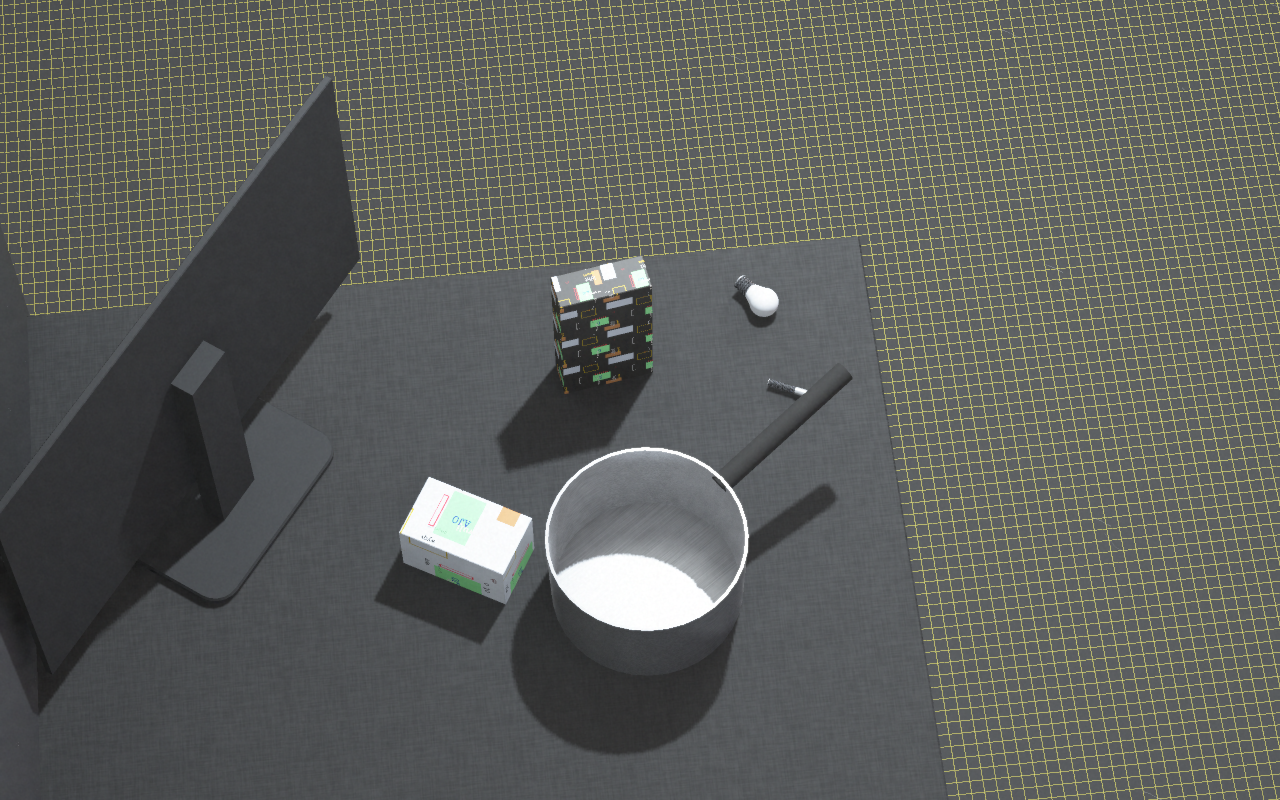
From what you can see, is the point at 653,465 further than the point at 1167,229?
No

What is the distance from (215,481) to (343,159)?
1.135 ft

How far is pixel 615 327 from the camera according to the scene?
356.2cm

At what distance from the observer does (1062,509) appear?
14.714ft

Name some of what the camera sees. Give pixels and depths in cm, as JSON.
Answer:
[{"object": "pot", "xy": [659, 548], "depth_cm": 356.8}, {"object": "box", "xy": [602, 324], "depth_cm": 354.9}]

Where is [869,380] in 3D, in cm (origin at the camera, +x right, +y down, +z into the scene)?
(23.9, -2.0, 366.2)

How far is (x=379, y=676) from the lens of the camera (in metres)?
3.508

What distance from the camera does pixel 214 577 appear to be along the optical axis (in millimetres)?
3550

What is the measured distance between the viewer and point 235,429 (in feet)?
11.438

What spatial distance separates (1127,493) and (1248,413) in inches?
7.89

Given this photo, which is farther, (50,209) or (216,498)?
(50,209)

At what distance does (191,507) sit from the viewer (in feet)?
11.770

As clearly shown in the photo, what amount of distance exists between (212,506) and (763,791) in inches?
24.84

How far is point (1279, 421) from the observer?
4.542m

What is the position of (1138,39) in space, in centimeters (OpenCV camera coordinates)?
(68.5, -49.5, 482.3)

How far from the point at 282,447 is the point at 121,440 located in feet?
1.091

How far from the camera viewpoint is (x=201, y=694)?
11.484 ft

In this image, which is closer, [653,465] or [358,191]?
[653,465]
